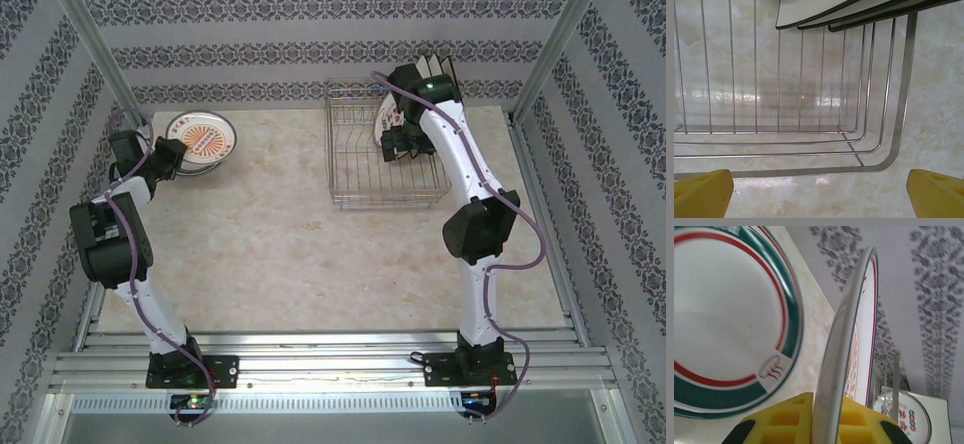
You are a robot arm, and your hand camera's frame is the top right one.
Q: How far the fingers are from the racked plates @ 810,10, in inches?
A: About 6.2 inches straight-line.
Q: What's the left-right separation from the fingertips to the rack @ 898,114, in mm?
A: Looks like 87 millimetres to the right.
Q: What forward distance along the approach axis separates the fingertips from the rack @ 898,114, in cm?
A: 10.5 centimetres or so.
